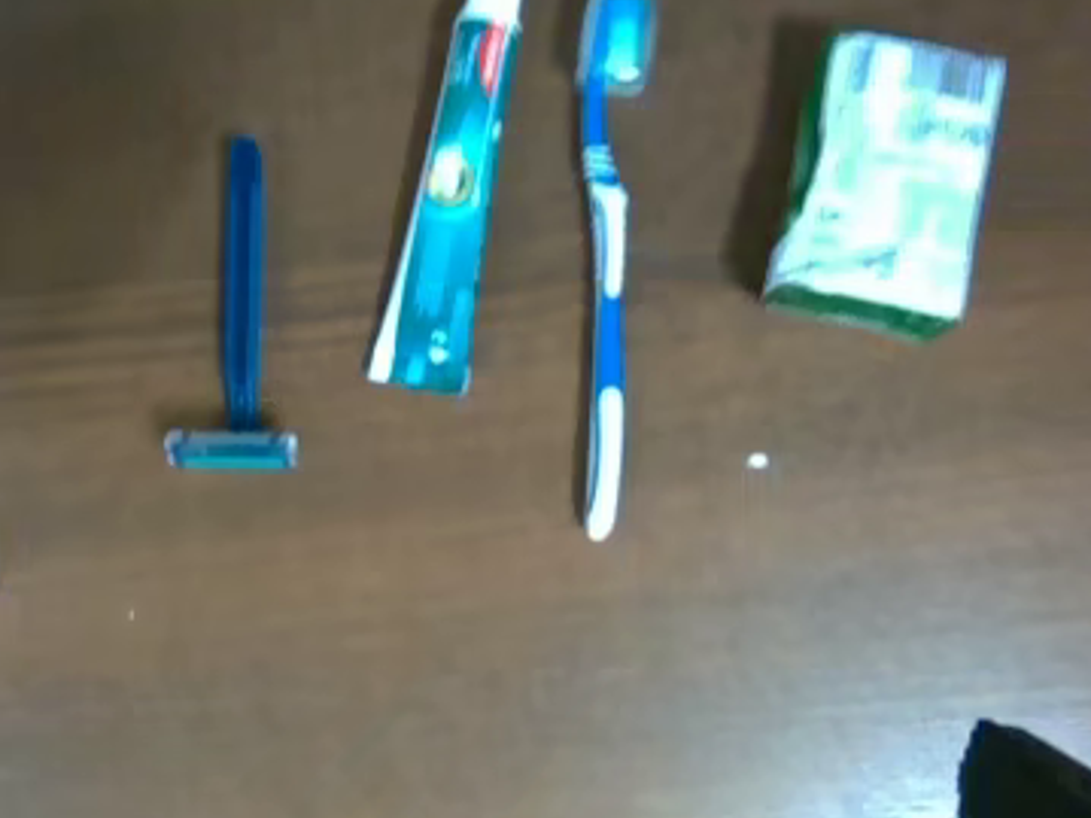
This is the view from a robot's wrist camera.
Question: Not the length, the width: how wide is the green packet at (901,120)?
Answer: about 5.5 cm

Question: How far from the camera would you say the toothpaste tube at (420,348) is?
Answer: about 33.3 cm

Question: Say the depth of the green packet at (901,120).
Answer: about 30.6 cm

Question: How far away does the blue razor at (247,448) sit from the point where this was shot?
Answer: about 33.0 cm

